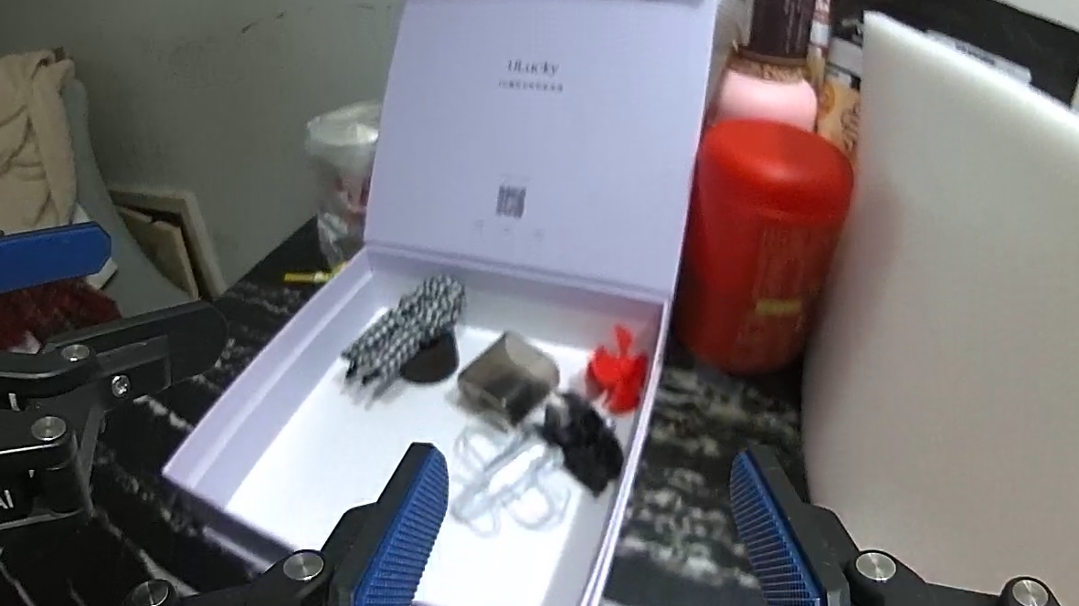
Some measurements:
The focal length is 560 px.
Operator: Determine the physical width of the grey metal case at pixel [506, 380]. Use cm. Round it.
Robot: 5
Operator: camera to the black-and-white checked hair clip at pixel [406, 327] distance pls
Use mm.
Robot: 337
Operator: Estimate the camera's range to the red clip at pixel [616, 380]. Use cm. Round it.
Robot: 34
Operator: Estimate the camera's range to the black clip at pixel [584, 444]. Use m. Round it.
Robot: 0.30
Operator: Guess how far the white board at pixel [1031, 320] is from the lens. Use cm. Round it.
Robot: 15
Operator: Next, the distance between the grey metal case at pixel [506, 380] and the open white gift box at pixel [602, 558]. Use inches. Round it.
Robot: 5
